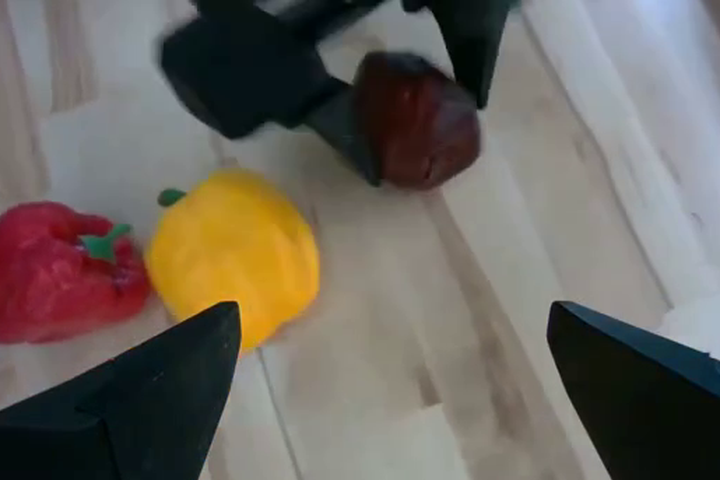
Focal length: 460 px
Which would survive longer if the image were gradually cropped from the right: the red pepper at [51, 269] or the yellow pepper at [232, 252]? the red pepper
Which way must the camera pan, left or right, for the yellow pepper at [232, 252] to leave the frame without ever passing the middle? right
